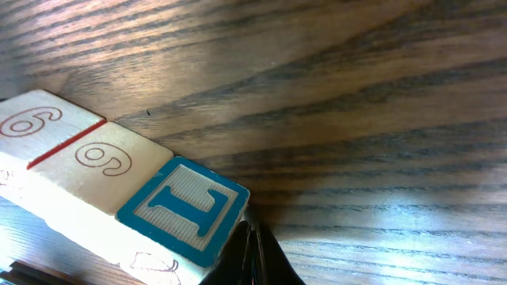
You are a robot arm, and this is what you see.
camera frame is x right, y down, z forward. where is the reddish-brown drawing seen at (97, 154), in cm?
(-4.8, 0.4, 8.1)
